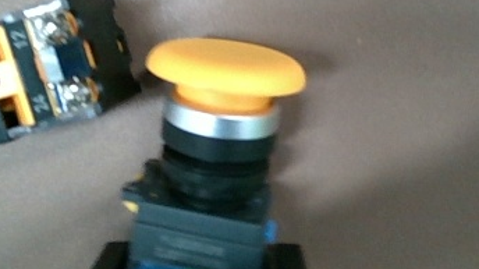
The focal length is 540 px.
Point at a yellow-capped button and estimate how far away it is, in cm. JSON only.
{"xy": [219, 75], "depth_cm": 11.8}
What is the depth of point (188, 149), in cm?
12.4
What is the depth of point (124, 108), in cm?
15.9
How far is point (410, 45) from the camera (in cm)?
14.7
